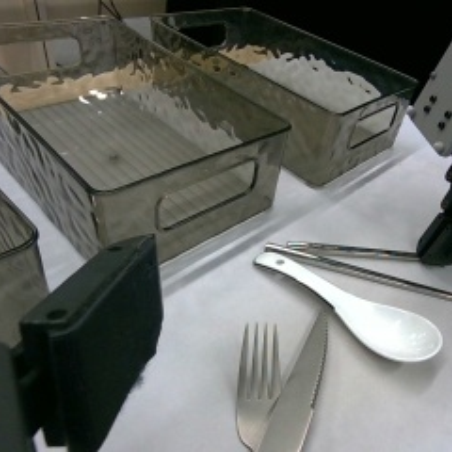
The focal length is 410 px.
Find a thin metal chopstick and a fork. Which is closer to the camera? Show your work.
Thin metal chopstick: pixel (319, 260), depth ~ 30.8 cm
Fork: pixel (258, 377), depth ~ 23.0 cm
Compare the depths: 23.0 < 30.8
Closer to the camera: fork
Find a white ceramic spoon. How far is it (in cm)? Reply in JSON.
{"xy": [392, 330], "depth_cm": 26.6}
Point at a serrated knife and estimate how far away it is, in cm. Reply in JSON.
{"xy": [292, 413], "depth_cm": 21.2}
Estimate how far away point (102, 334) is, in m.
0.069
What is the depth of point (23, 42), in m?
0.371
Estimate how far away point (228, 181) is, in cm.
34.2
